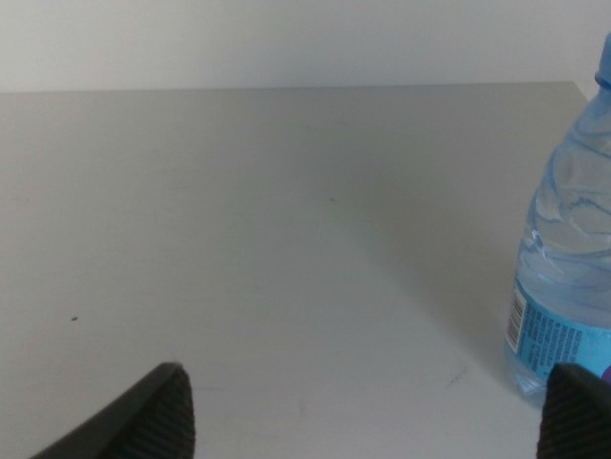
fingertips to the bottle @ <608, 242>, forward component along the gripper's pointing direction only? 0.107 meters
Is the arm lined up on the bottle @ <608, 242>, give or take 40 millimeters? Nope
